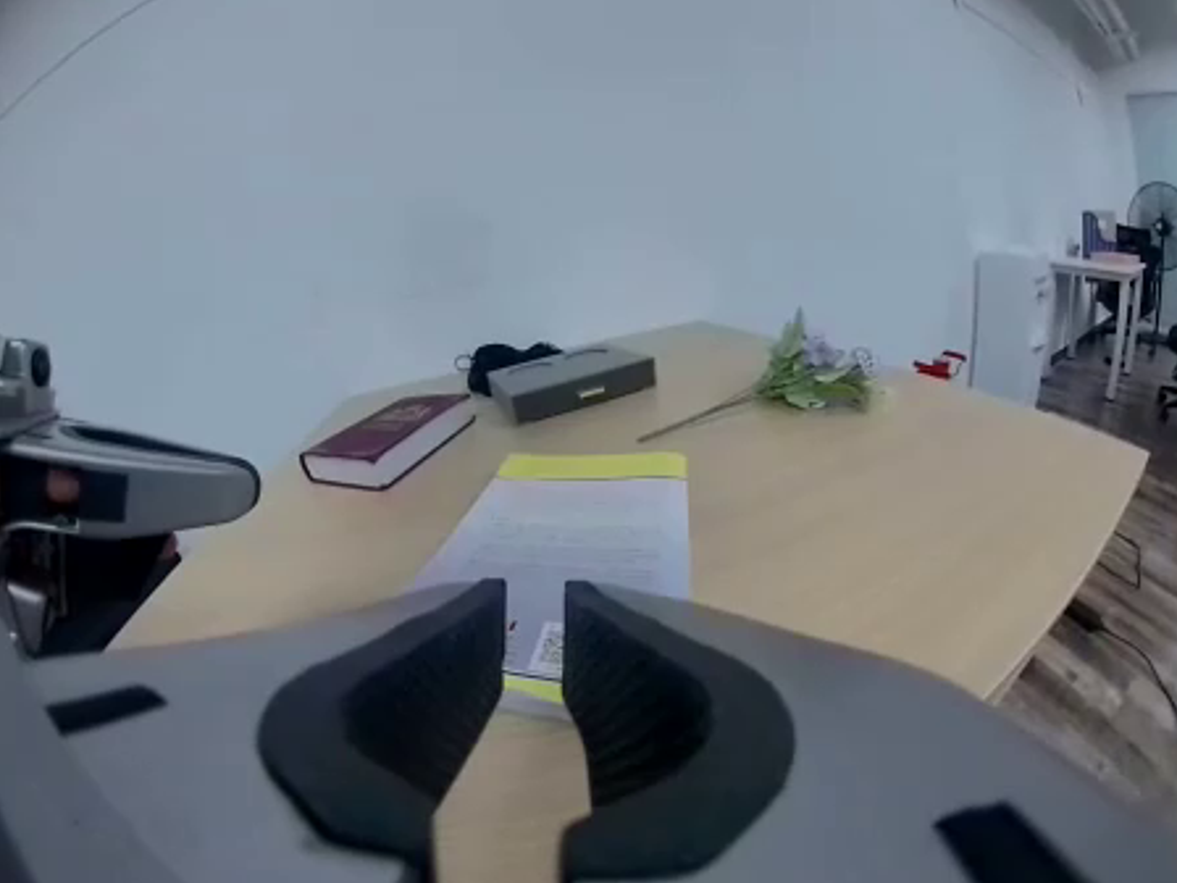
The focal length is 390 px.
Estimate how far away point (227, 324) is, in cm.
88.9
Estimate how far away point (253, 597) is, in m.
0.289
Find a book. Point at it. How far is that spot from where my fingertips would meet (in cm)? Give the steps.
Where the fingertips would meet: pixel (518, 580), depth ≈ 10.7 cm
Book: pixel (369, 455), depth ≈ 45.0 cm
Forward = object depth - fingertip depth = 45.0 - 10.7 = 34.3 cm
Right of the fingertips ≈ -20.2 cm
Down from the fingertips ≈ 2.1 cm
Distance = √(forward² + right² + down²) = √(34.3² + (-20.2)² + 2.1²) = 39.9 cm
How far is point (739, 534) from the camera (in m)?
0.274
